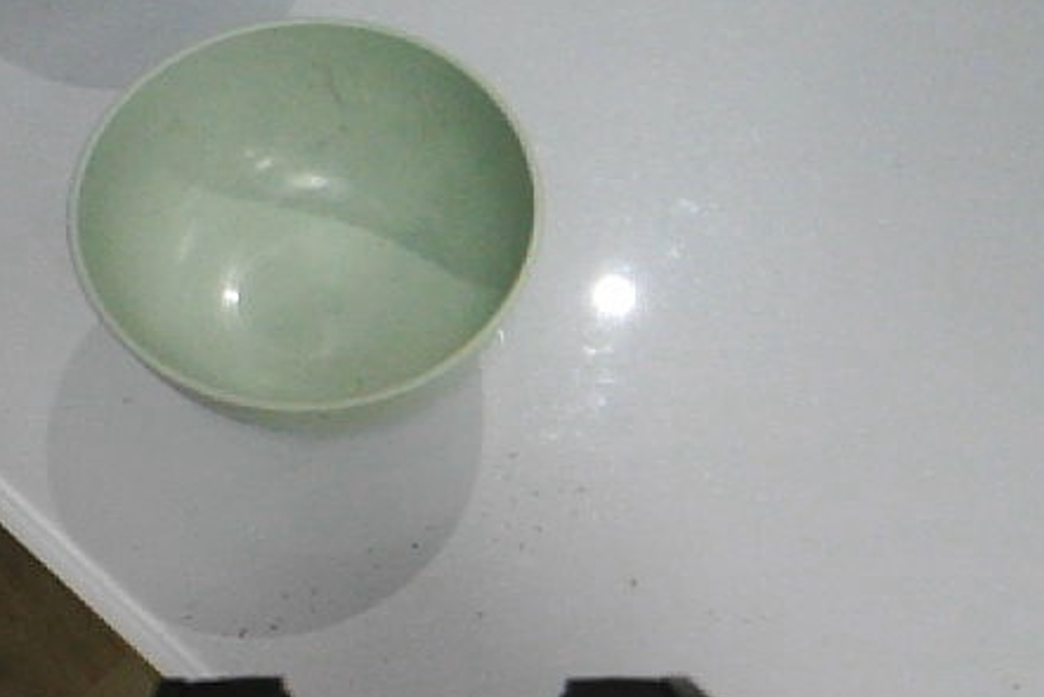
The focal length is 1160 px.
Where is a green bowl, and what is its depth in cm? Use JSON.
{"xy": [303, 197], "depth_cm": 38.9}
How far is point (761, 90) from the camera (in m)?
0.427
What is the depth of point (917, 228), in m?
0.403
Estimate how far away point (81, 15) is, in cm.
43.6
